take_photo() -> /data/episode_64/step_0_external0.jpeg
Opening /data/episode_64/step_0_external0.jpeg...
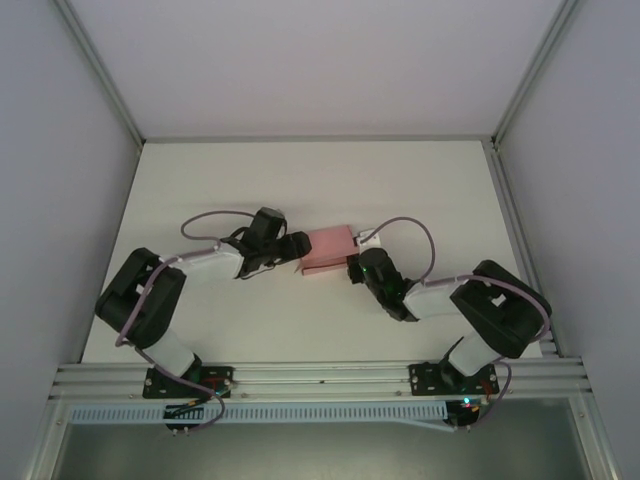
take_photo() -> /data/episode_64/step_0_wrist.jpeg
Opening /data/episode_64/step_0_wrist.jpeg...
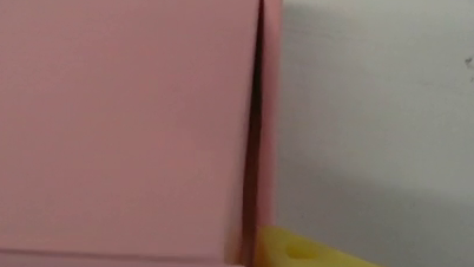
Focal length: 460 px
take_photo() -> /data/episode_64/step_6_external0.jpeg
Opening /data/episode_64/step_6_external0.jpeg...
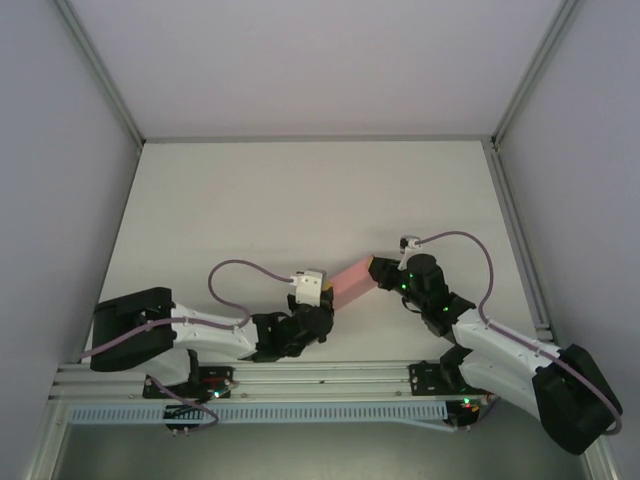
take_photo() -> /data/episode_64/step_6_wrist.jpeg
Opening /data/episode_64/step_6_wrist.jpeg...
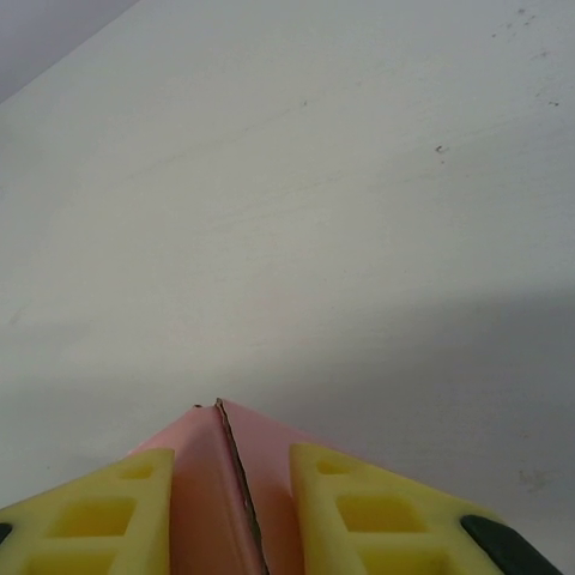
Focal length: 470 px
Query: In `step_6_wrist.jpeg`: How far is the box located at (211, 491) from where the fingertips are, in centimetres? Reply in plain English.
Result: Looks like 0.9 centimetres.
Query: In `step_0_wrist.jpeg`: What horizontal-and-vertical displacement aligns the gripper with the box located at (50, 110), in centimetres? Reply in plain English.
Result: 4.9 centimetres left and 0.6 centimetres up.
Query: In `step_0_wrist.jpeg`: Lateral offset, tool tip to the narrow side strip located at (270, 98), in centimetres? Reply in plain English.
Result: Maybe 1.7 centimetres right.
